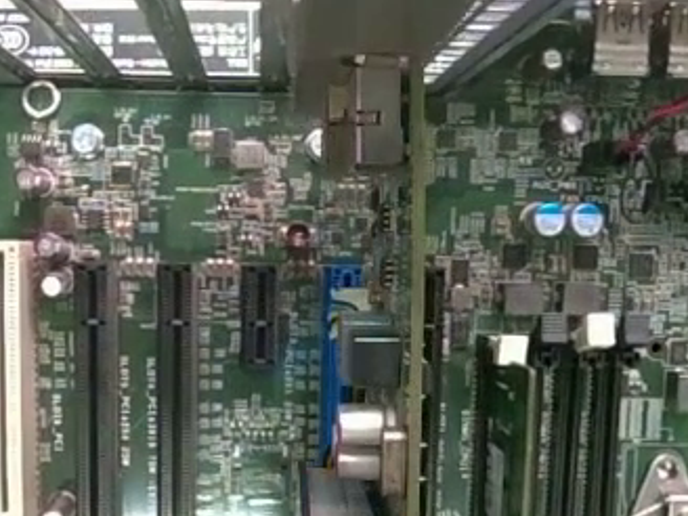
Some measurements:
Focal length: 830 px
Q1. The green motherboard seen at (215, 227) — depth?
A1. Roughly 20.7 cm

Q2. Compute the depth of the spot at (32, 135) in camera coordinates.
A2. Roughly 20.1 cm

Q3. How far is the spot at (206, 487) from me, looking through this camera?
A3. Roughly 20.7 cm

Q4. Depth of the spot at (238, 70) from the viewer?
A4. Roughly 19.2 cm

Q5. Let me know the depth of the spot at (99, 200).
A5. Roughly 20.3 cm

